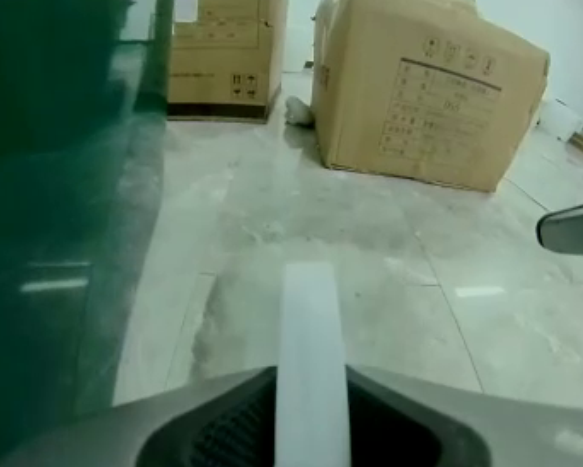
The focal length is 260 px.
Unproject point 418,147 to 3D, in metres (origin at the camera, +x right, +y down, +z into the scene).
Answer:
(0.322, -0.223, 0.605)

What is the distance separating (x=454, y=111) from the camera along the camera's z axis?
53.1cm

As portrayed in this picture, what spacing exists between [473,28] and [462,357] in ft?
2.13

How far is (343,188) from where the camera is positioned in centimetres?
60.1

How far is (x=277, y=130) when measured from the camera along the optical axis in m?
0.88

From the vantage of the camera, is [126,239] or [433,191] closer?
[126,239]

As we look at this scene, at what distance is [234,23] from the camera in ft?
2.28

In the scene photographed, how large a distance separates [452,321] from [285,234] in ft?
1.01

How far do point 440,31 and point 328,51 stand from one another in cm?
26.5

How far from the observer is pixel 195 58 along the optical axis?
2.533 ft

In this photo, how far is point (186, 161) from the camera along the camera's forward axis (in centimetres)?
64.9

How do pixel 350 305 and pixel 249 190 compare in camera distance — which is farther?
pixel 249 190

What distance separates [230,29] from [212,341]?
89.7 centimetres

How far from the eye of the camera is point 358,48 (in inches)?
18.54

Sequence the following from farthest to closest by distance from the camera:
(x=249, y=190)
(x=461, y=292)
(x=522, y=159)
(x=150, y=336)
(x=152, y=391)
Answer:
(x=522, y=159), (x=249, y=190), (x=461, y=292), (x=150, y=336), (x=152, y=391)

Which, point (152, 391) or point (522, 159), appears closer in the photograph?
point (152, 391)

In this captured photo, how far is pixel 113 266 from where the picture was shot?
253 millimetres

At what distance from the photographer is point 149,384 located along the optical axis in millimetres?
242

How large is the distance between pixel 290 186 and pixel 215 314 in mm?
350

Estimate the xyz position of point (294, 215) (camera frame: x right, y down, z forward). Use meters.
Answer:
(0.005, -0.035, 0.500)

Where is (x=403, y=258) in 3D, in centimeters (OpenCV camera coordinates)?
(19.8, 4.3, 43.4)

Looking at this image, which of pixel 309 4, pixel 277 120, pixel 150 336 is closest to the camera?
pixel 150 336

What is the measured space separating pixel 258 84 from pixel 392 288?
80.7 cm
